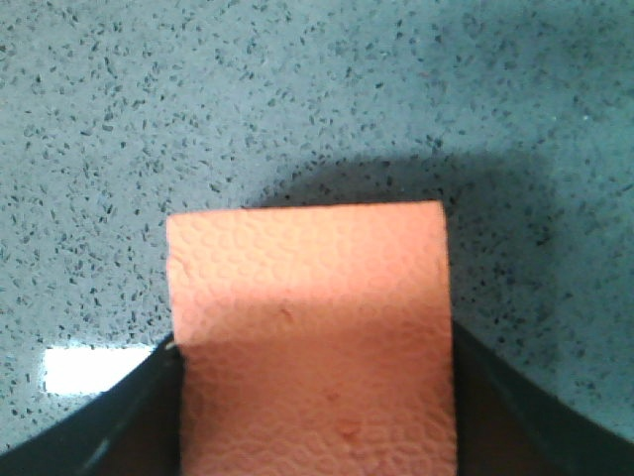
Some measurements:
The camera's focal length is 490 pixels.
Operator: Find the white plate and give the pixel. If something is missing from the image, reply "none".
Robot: none
Operator: How far from the camera would you say the spot at x=523, y=141 is?
Robot: 164 mm
Operator: The spot at x=581, y=155 nearer to the lens than the orange cube seen at x=309, y=298? Reply YES or NO. If something is missing from the image, reply "none".
Robot: NO
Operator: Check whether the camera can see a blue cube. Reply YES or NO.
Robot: NO
